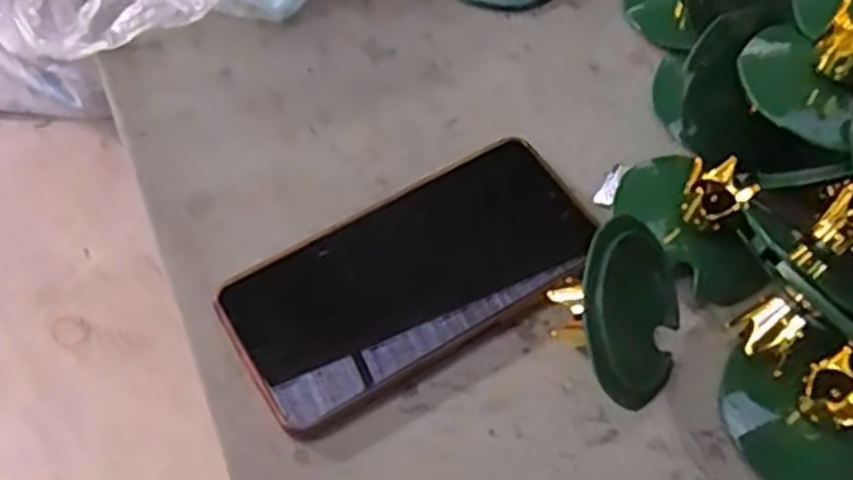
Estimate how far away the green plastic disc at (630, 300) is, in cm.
33.3
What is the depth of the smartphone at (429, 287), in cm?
36.5
